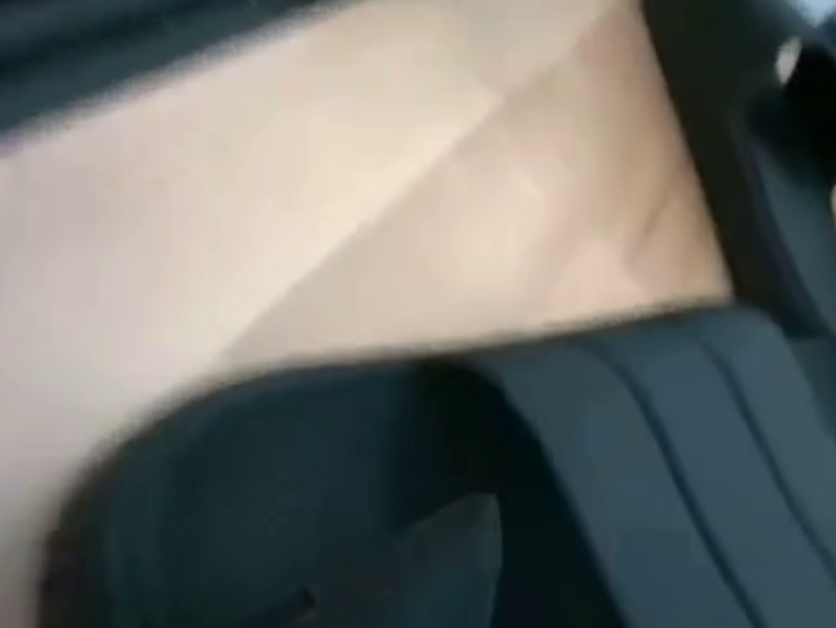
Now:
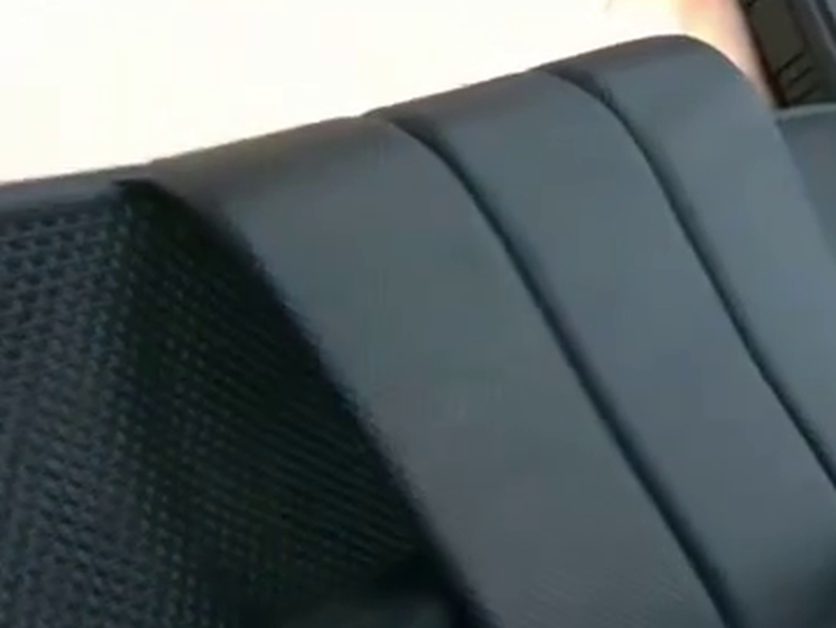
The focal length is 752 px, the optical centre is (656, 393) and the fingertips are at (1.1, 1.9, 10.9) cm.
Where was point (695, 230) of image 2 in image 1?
[754, 421]
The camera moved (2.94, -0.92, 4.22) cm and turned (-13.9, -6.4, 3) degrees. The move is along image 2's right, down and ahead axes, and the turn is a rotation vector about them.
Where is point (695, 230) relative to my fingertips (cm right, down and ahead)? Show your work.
Same point in image 1: (754, 421)
Lens distortion: small
With the camera's turn undone = (754, 421) rotated by (13.9, 6.4, -3) degrees = (841, 227)
Shift in x = 841 - 695 = 146 px
Pixels from centre = 841 - 656 = 185 px
Depth = (focal length * move right - pixels from centre * move ahead) / shift = (752 * 2.94 - 185 * 4.22) / 146 = (2210.88 - 780.7) / 146 = 1430.18 / 146 = 9.8 cm
Right of the camera = (x - centre x) * depth / focal length = (695 - 656) * 9.8 / 752 = 0.5 cm
Down from the camera = (y - centre y) * depth / focal length = (230 - 393) * 9.8 / 752 = -2.1 cm
Offset = (right, down, depth) - fingertips = (0.5, -2.1, 9.8) - (1.1, 1.9, 10.9) = (-0.6, -4.0, -1.1) cm
Would closing now pinch that exact spot? no
